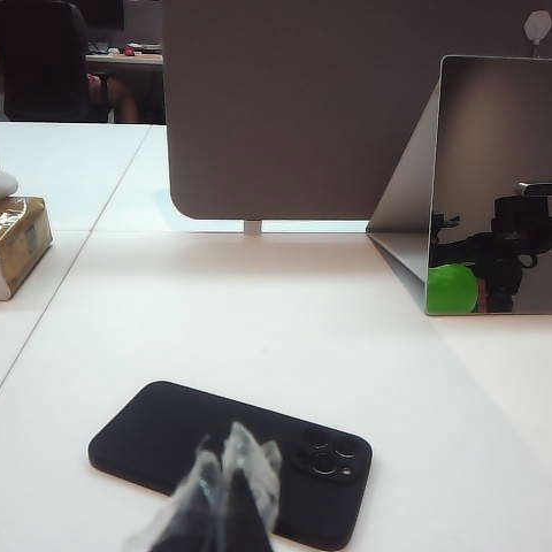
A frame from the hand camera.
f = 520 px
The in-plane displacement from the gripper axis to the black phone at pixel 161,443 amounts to 6.0 cm left and 16.4 cm down.
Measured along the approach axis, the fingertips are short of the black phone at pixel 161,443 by 16.5 cm.
